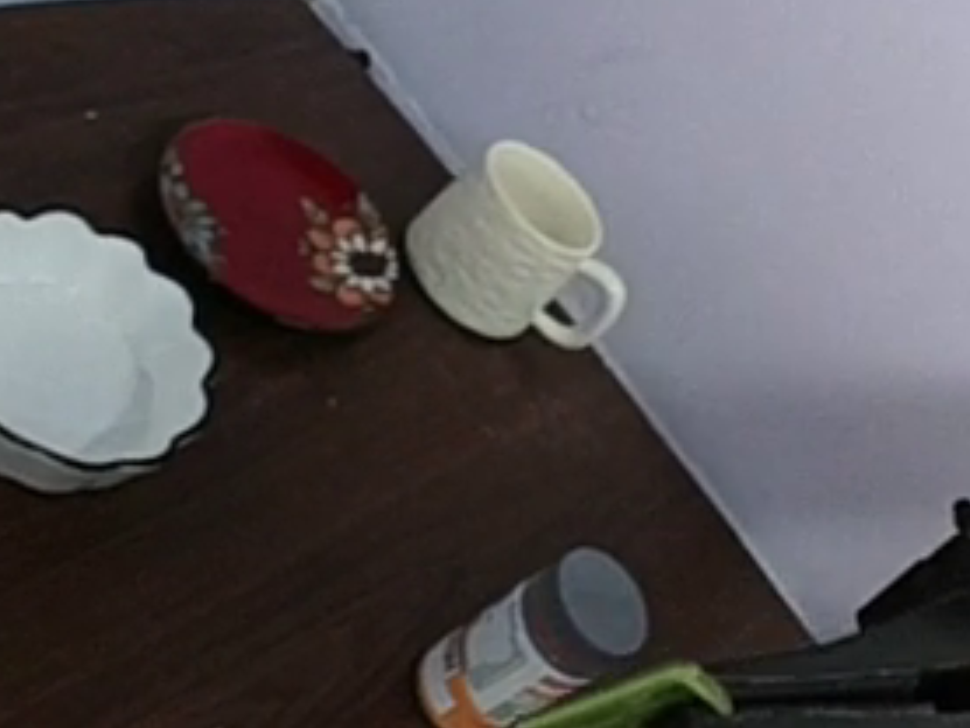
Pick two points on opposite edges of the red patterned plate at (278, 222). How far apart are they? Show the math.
True span ≈ 15.2 cm
Edge pixels: (162, 167), (394, 283)
Span in the image = √((394 - 162)² + (283 - 167)²) = 259 px
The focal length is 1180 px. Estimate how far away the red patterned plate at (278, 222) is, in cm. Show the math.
Distance = focal length × true span / span in the image = 1180 × 15.2 / 259 = 69.3 cm
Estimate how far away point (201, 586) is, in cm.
51.6
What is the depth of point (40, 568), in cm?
47.6
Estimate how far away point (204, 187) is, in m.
0.668
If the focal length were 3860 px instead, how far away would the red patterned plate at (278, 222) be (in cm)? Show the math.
Distance = focal length × true span / span in the image = 3860 × 15.2 / 259 = 226.5 cm
